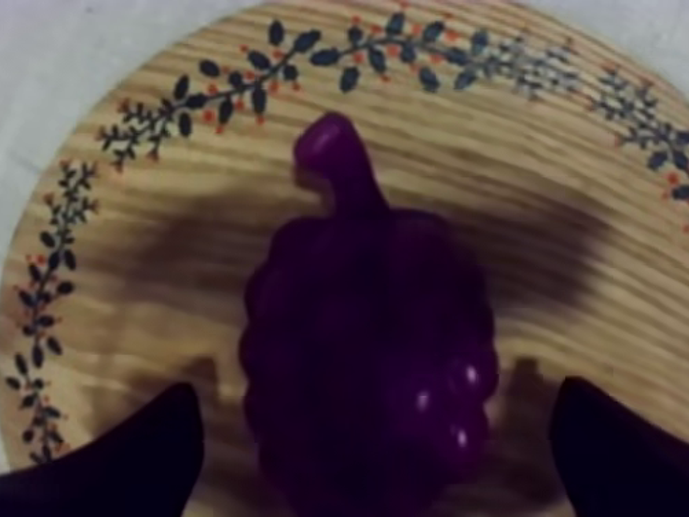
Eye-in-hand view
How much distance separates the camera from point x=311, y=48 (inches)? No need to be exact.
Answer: The camera is 6 inches from point x=311, y=48.
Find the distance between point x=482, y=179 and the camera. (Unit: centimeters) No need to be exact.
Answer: Roughly 16 centimeters from the viewpoint.
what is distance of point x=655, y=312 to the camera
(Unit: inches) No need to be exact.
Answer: It's roughly 6 inches from the lens.
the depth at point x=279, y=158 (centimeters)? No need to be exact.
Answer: That's 17 centimeters.
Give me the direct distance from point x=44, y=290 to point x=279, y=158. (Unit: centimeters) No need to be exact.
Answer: About 11 centimeters.
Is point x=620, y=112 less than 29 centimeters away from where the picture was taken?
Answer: Yes.
